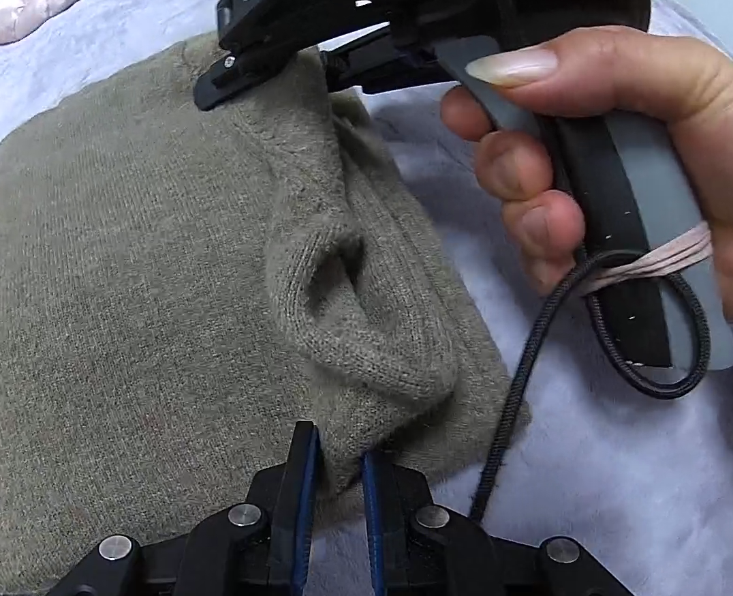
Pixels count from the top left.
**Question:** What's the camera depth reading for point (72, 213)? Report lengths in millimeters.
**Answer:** 136

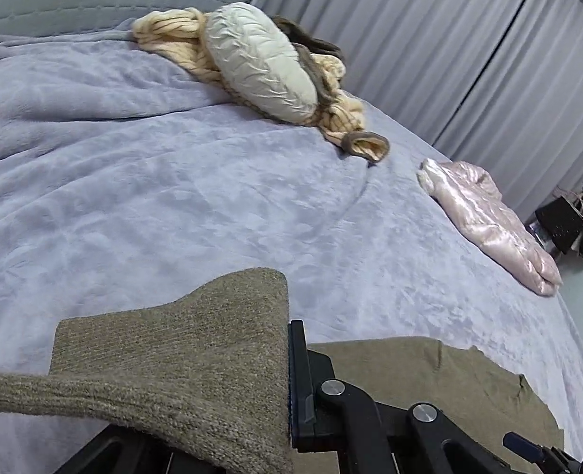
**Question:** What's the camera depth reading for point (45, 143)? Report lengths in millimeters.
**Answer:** 254

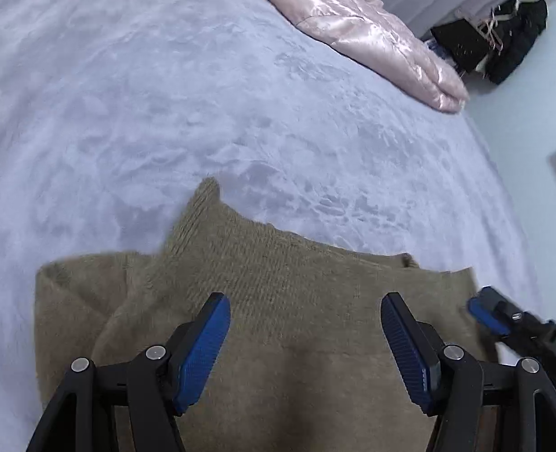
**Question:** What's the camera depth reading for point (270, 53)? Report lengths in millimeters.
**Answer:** 296

